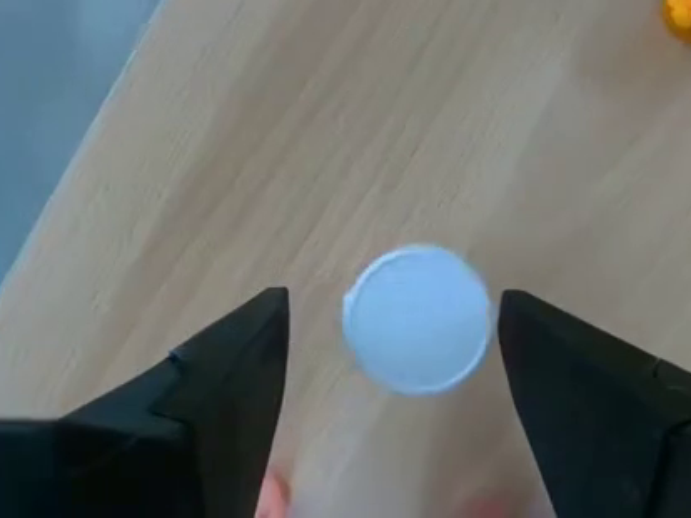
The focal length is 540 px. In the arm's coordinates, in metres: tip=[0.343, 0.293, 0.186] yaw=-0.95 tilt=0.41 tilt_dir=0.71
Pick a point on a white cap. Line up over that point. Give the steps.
White cap: pixel (416, 299)
Spot straight below the gripper: (405, 315)
Error right in the picture ≈ 0.002 m
Error up in the picture ≈ 0.004 m
Picture right, in the arm's axes = (cos(yaw), sin(yaw)) = (cos(-0.95), sin(-0.95)) = (0.582, -0.813)
Picture up, in the arm's axes = (-sin(yaw), cos(yaw)) = (0.813, 0.582)
Move = error right × picture right + error up × picture up = 0.002 × (0.582, -0.813) + 0.004 × (0.813, 0.582) = (0.004, 0.001) m
Target = tip + move = (0.343, 0.293) + (0.004, 0.001) = (0.347, 0.294) m
Distance to move = √(0.004² + 0.001²) = 0.004 m
Lined up to begin with (within 0.02 m)? 0.004 < 0.02, so yes
